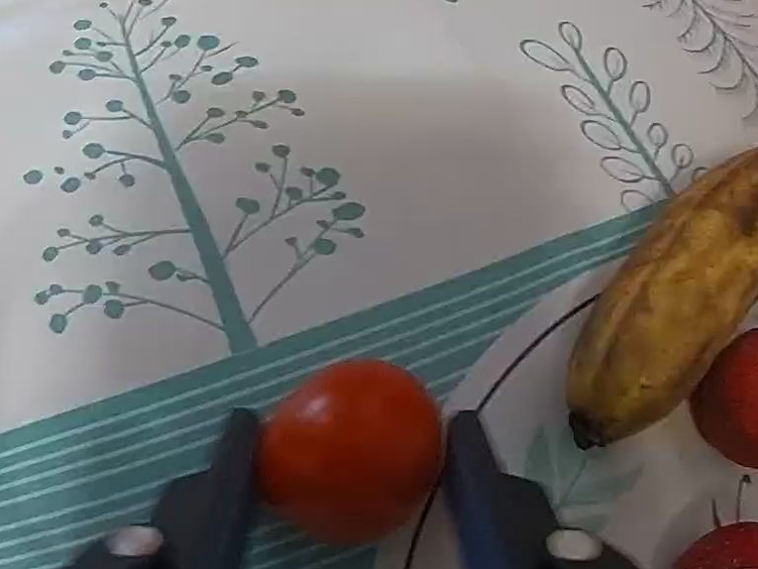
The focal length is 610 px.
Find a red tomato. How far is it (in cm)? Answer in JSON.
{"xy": [350, 451], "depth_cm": 10.4}
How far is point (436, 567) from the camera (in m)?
0.12
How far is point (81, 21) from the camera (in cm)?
17.5
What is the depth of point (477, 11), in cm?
18.5
